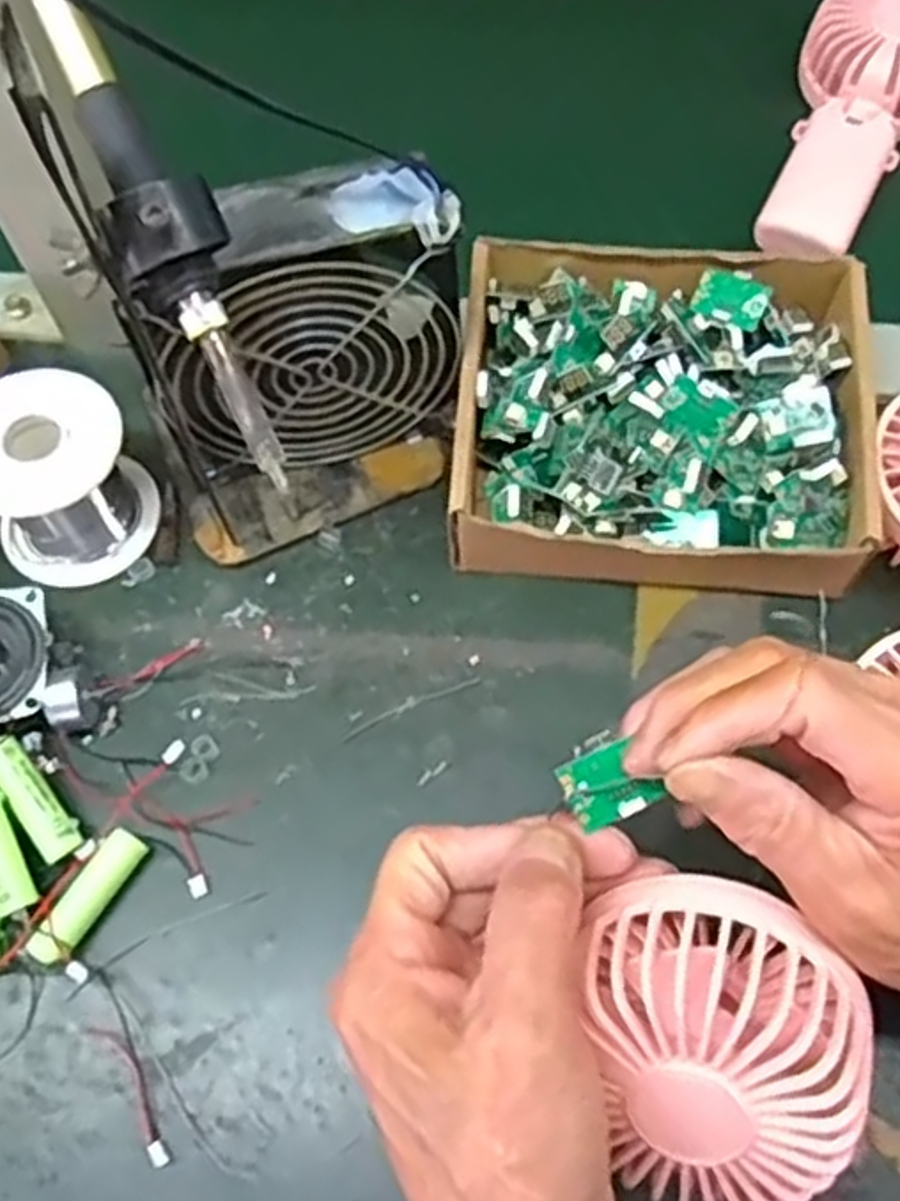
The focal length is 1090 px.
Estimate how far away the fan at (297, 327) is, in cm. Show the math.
Edges: (264, 179), (264, 556)
Actual span ≈ 15.0 cm
Span in pixels = 556 - 179 = 377 px
Distance from the camera = focal length * actual span / span in pixels = 1090 * 15.0 / 377 = 43.4 cm
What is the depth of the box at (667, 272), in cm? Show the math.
Edges: (453, 423), (876, 423)
Actual span ≈ 18.0 cm
Span in pixels = 876 - 453 = 423 px
Distance from the camera = focal length * actual span / span in pixels = 1090 * 18.0 / 423 = 46.4 cm
